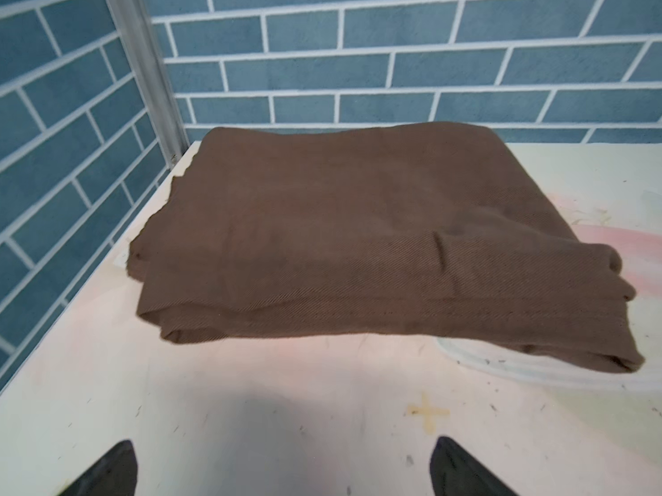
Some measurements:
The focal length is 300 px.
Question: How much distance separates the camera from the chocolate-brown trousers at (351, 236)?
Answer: Depth: 23.9 cm.

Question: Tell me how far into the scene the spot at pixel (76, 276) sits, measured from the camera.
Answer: Maybe 29.1 cm.

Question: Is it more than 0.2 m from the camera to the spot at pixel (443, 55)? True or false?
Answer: true

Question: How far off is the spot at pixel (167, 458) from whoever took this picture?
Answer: Looks like 15.3 cm.

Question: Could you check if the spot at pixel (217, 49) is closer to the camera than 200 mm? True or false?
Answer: false

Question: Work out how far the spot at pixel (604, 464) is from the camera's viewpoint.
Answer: It's about 17.7 cm away.

